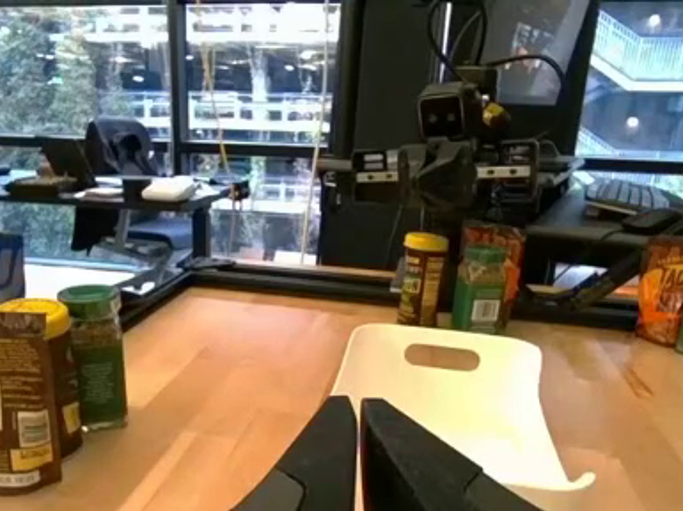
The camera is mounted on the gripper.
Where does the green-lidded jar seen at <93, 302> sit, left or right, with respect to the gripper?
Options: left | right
left
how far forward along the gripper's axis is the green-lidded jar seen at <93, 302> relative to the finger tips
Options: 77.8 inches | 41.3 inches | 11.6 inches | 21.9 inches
11.6 inches
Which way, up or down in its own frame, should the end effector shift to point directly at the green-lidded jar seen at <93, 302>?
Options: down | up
down
